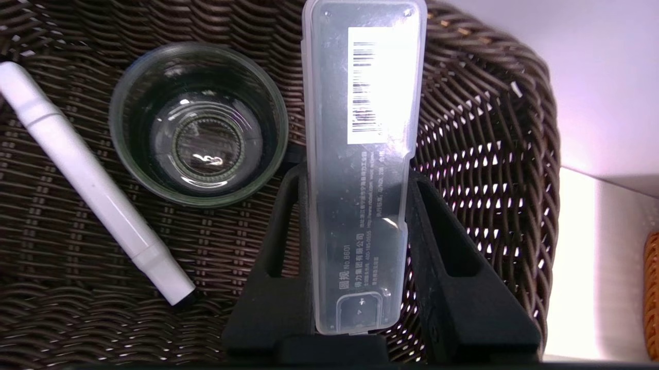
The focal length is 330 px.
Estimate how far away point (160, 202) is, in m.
0.188
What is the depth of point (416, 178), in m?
0.136
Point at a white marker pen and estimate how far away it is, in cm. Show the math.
Location: (47, 125)
Opposite edges: (79, 193), (105, 171)
Apparent span = √((105 − 79)² + (193 − 171)²) = 34 px
Real span ≈ 1.6 cm
Depth = focal length × real span / apparent span = 330 × 1.6 / 34 = 15.5 cm
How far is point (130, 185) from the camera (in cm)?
18.4
